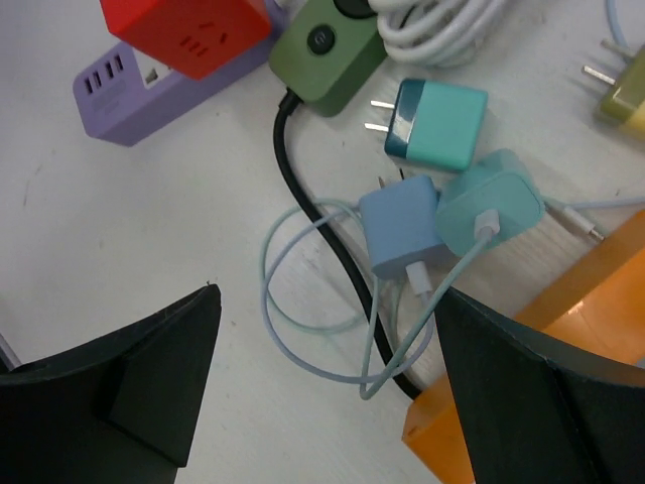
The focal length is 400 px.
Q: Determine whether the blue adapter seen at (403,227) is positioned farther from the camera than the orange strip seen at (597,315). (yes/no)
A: Yes.
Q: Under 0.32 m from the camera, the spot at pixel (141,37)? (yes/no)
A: Yes.
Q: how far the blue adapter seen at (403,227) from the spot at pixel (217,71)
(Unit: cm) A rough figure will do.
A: 15 cm.
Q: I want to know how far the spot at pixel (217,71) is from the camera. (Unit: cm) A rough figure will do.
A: 25 cm.
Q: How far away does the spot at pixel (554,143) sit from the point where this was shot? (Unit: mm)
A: 205 mm.
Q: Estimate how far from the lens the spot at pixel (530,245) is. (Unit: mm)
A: 210 mm.
